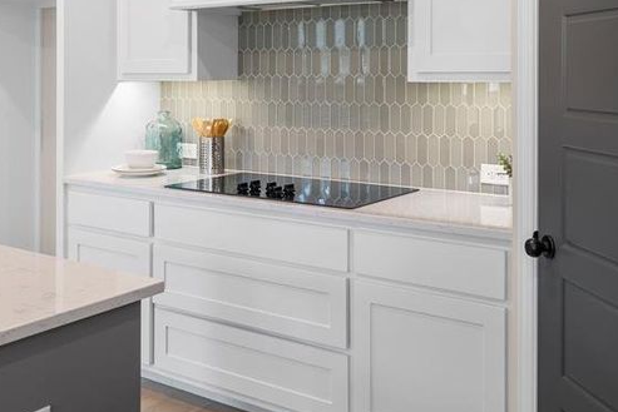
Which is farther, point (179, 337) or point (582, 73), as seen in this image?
point (179, 337)

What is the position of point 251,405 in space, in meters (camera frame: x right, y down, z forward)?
(-0.23, 0.79, 3.15)

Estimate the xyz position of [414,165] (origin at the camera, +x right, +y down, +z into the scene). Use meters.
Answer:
(0.44, -0.17, 3.25)

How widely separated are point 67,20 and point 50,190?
52.0 inches

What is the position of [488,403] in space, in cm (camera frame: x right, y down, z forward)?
(57, 63, 256)

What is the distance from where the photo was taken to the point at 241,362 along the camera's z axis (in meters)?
3.12

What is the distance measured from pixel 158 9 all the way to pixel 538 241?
2.13m

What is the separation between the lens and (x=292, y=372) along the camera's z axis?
2996 mm

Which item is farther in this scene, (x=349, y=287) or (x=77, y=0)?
(x=77, y=0)

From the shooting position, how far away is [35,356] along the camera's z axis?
1569mm

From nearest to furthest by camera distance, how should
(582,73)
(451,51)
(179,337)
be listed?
(582,73)
(451,51)
(179,337)

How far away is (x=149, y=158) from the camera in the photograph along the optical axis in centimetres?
364

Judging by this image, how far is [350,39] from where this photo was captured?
3337 mm

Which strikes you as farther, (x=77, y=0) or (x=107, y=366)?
(x=77, y=0)

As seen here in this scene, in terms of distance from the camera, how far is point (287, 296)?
2.96m

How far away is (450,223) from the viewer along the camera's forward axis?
2535mm

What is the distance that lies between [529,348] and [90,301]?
1.25 m

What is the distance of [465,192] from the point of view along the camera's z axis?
3.11m

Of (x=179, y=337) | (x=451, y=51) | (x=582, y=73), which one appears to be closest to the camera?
(x=582, y=73)

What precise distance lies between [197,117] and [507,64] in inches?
70.2

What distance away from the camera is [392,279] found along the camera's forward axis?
8.85ft

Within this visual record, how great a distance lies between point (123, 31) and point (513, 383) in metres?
2.38

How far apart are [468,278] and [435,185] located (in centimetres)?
73
